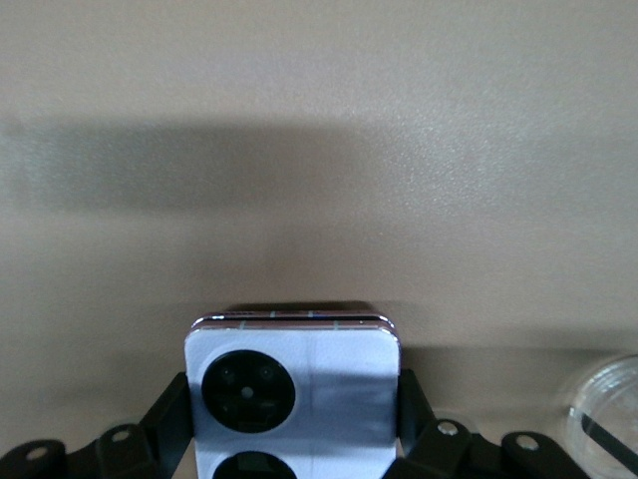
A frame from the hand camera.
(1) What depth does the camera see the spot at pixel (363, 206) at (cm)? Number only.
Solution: 14.2
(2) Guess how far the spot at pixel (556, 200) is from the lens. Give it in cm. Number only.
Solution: 14.1
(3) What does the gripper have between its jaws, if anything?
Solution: A pale smartphone
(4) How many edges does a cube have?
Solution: Twelve edges
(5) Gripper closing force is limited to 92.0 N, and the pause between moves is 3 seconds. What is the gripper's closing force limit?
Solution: The closing force is limited to 92.0 N.
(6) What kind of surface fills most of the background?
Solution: A plain beige-grey surface
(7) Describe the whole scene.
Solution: A pale phone with large round black camera lenses sits between two black gripper fingers at the bottom of the view. Behind it is a plain beige-grey surface with soft shadows across it. A clear, round-rimmed object is partly visible at the lower right.
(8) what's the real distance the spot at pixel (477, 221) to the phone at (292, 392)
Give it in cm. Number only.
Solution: 9.1
